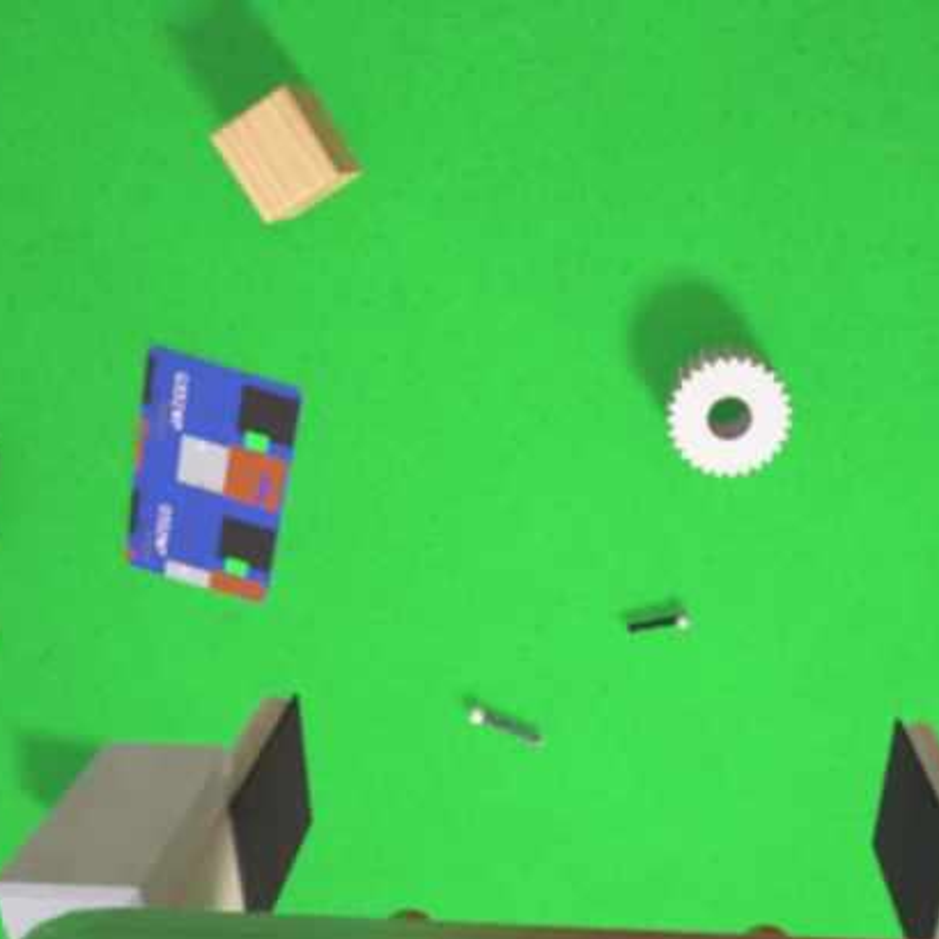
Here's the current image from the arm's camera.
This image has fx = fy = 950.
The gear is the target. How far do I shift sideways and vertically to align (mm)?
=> 43 right / 1 up
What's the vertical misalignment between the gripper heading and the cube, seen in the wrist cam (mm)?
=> 85 up
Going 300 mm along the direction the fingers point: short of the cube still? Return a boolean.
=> false
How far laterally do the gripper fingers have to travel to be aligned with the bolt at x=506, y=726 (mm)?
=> 38 left
